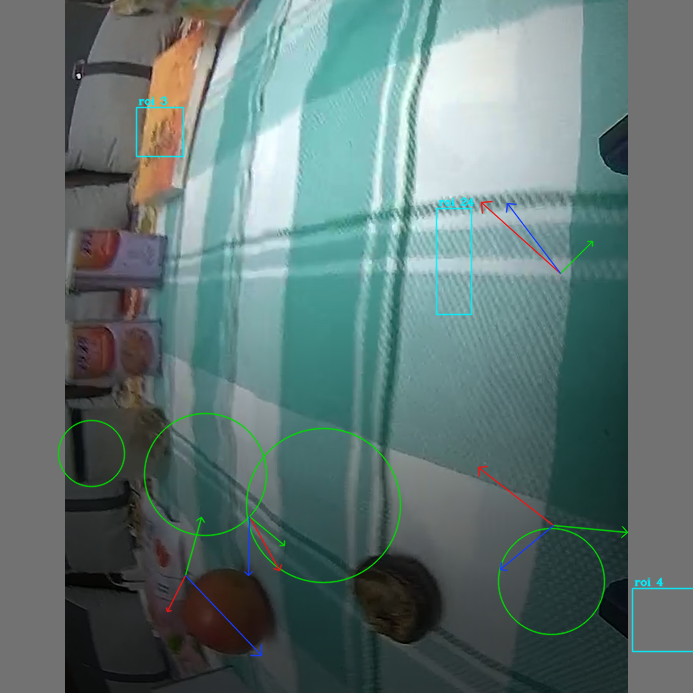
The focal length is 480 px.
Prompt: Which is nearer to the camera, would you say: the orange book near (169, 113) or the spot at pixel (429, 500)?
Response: The spot at pixel (429, 500).

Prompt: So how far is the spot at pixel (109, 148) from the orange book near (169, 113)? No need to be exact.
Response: 33 inches.

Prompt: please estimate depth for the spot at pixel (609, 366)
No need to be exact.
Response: 5 inches.

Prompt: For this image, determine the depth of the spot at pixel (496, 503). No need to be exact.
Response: 6 inches.

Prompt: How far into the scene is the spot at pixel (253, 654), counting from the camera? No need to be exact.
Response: 14 inches.

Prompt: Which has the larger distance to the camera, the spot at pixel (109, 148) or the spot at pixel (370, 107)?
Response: The spot at pixel (109, 148).

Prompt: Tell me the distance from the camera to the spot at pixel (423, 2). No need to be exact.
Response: 7 inches.

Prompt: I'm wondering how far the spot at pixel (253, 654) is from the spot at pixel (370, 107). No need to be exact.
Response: 17 inches.

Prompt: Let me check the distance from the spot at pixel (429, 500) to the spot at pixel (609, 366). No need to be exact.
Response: 4 inches.

